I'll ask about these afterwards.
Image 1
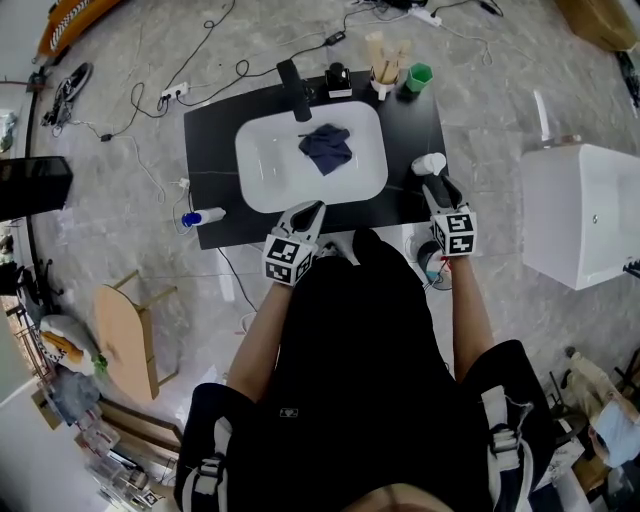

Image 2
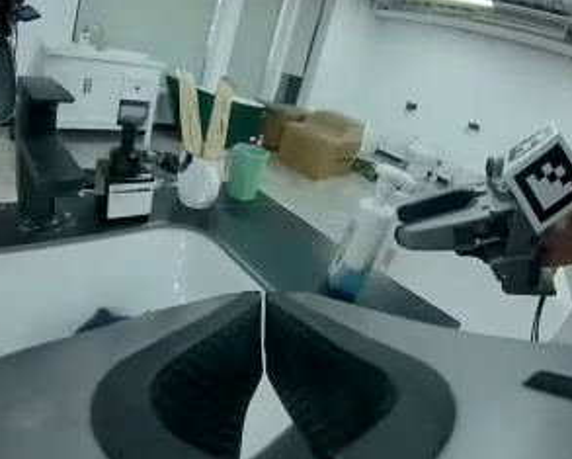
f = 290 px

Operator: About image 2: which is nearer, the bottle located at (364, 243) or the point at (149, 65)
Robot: bottle located at (364, 243)
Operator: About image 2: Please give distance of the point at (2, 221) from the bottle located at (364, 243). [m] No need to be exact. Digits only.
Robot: 0.5
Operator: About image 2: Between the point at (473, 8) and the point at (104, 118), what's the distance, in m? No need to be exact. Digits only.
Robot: 5.0
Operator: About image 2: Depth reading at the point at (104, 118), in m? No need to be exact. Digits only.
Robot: 2.1
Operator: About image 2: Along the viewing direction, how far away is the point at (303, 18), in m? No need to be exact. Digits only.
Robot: 3.5
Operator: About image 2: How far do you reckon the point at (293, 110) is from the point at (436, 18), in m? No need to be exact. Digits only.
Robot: 2.9
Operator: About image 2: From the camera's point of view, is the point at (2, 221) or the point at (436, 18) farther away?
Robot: point at (436, 18)
